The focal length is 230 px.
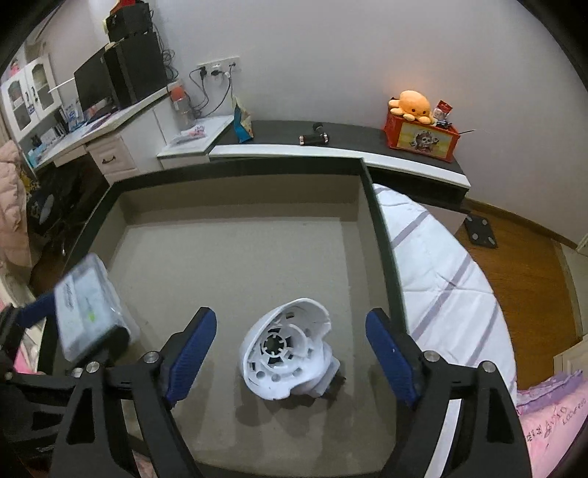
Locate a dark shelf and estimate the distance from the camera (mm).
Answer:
[349,136], 917 mm

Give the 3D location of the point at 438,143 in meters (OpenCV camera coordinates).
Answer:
(0.659, -0.482, 0.762)

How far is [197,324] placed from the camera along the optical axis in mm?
93

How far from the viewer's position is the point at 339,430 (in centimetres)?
11.3

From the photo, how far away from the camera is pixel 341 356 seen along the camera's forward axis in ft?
0.469

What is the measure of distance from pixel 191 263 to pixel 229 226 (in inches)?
2.05

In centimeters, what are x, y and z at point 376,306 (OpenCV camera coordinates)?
(5.9, 3.7, 14.3)

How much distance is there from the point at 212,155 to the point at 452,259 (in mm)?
974

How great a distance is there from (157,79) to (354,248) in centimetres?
128.4

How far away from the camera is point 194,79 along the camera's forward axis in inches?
34.86

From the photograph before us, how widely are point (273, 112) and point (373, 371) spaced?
1.218 metres

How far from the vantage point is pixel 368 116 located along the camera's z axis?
3.088ft

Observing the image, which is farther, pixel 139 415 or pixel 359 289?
pixel 359 289

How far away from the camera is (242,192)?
8.44 inches

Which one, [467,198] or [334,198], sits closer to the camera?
[334,198]

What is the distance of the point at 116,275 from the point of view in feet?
0.626

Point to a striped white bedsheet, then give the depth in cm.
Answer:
(441, 279), 16.8 cm

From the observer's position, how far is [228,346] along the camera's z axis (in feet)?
0.496
